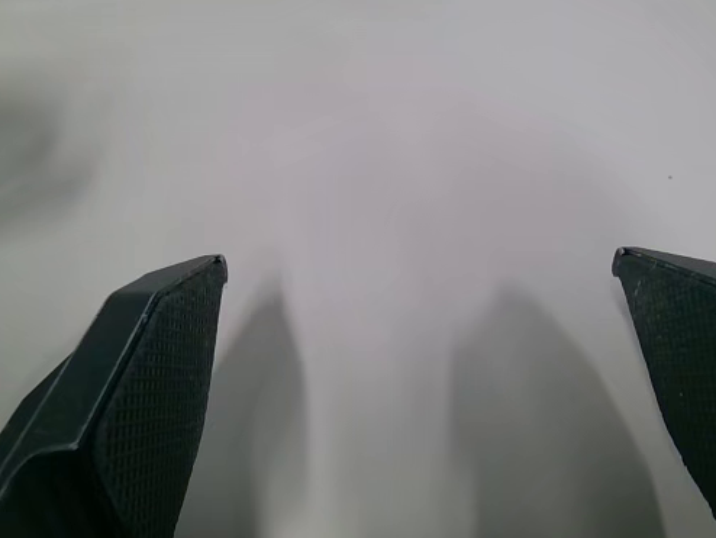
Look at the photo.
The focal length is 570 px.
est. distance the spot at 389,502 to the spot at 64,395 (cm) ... 5.6
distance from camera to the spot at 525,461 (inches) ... 4.0
